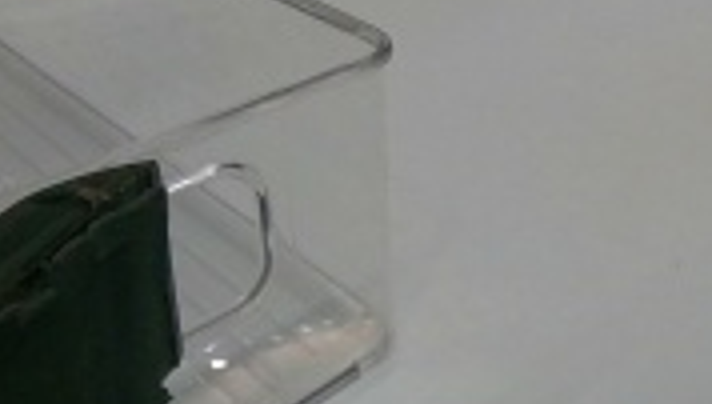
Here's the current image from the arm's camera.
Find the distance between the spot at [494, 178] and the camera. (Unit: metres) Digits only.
0.265
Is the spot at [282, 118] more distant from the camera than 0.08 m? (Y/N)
Y.
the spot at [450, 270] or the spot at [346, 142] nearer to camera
spot at [346, 142]
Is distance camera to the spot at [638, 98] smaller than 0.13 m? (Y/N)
N.
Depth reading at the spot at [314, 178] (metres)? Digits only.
0.166
